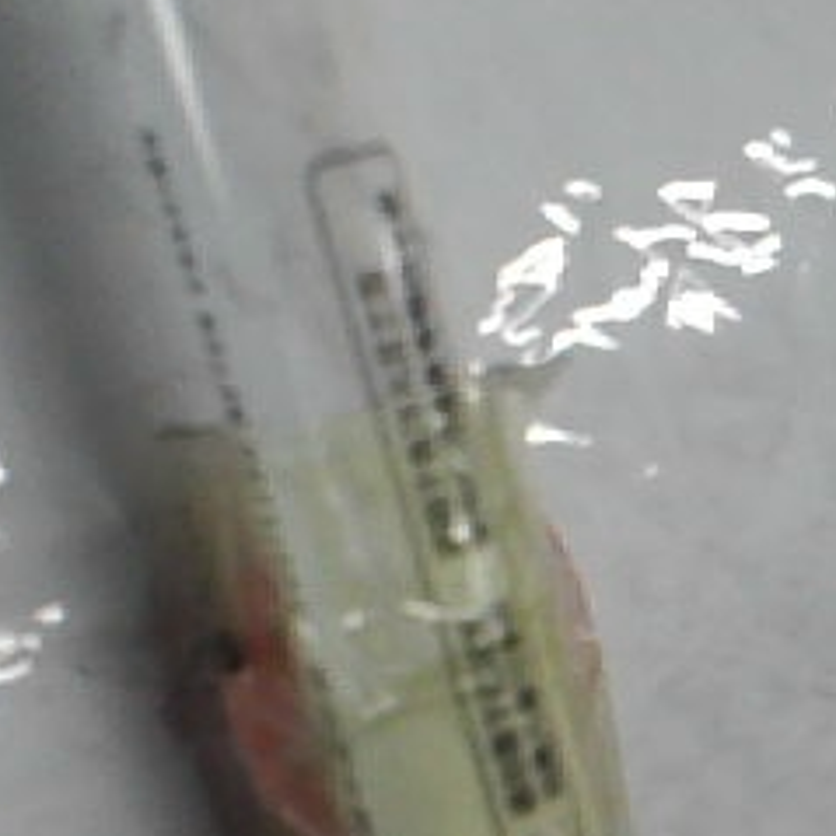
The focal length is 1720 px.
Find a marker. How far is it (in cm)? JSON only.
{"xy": [414, 694], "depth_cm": 10.3}
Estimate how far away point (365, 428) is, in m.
0.100
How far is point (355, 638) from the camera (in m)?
0.103
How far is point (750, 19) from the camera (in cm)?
15.2
